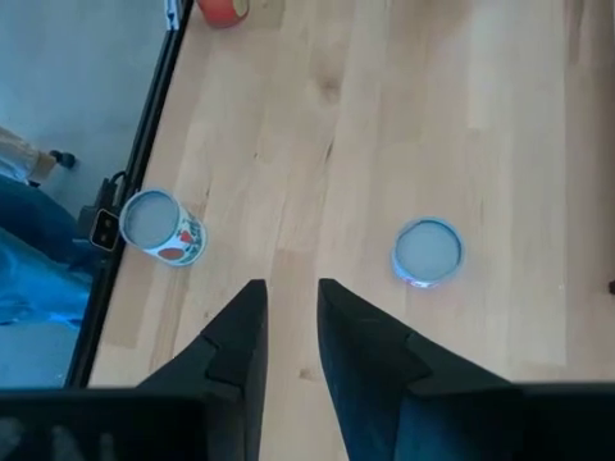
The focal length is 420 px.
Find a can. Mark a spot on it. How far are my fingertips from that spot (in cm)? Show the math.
Where the fingertips would meet: pixel (295, 298), depth ≈ 10.9 cm
Can: pixel (160, 228), depth ≈ 42.6 cm
Forward = object depth - fingertip depth = 42.6 - 10.9 = 31.7 cm
Right of the fingertips ≈ -10.8 cm
Down from the fingertips ≈ -1.7 cm
Total distance = √(forward² + right² + down²) = √(31.7² + (-10.8)² + (-1.7)²) = 33.5 cm
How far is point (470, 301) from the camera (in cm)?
40.1
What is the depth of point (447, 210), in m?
0.43
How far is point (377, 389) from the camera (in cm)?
7.1
